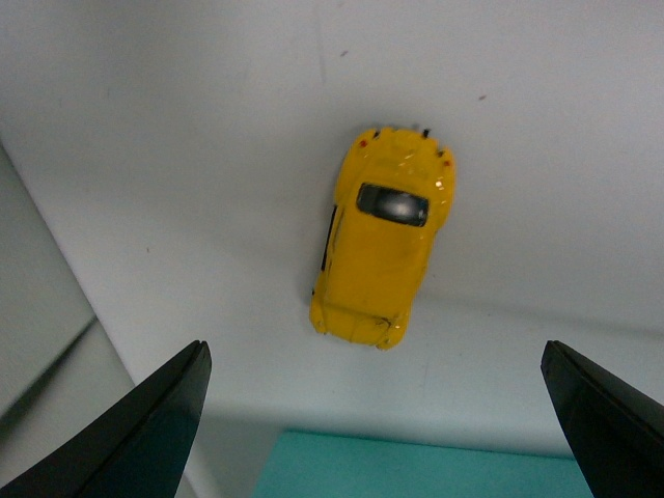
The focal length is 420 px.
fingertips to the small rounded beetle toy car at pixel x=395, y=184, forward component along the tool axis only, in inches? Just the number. 2.7
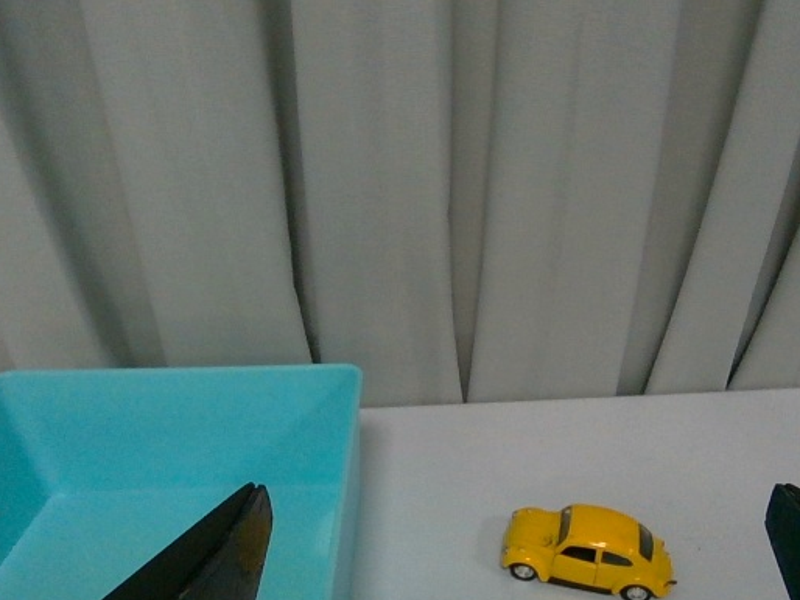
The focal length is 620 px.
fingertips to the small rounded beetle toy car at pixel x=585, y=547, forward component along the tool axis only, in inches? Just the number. 7.4
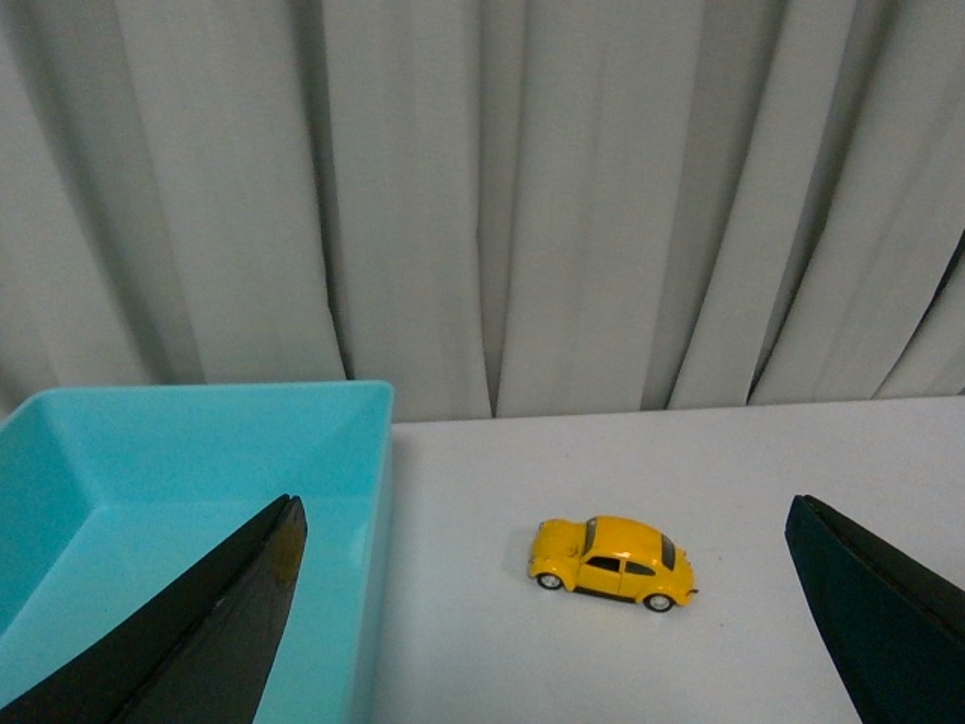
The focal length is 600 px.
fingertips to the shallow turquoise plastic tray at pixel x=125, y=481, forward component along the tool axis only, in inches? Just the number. 10.5
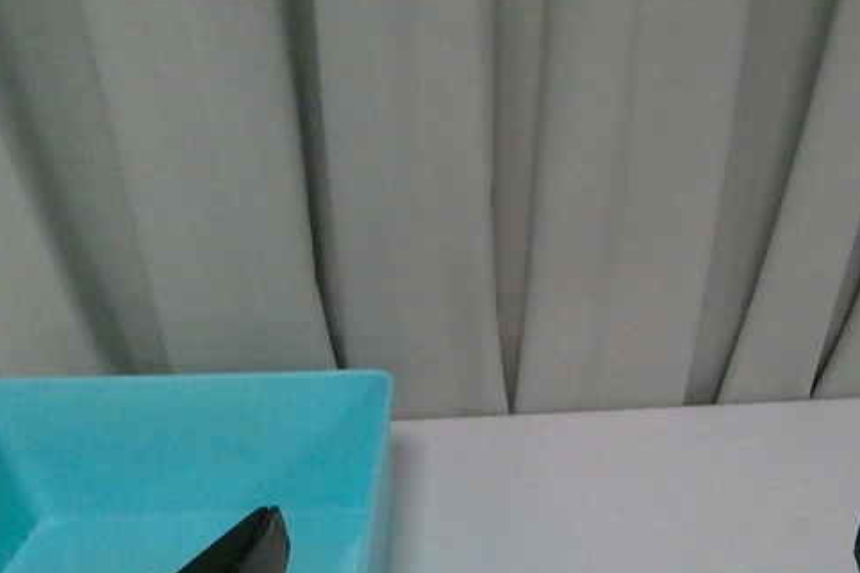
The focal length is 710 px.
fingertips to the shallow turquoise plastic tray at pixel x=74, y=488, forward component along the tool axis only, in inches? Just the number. 10.5
